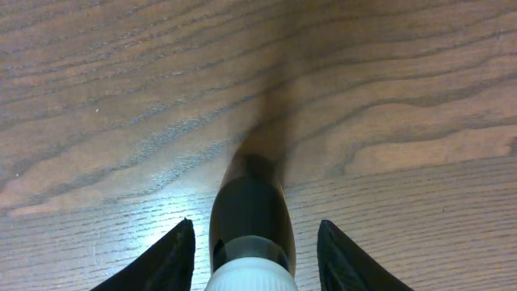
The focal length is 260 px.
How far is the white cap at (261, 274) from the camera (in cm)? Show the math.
Physical span ≈ 2.1 cm
Edges: (213, 274), (289, 274)
Span in pixels = 289 − 213 = 76 px
Distance = focal length × physical span ÷ span in pixels = 260 × 2.1 ÷ 76 = 7.2 cm
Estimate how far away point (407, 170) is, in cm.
16.4
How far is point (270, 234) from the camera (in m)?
0.09
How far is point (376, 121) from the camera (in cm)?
15.8
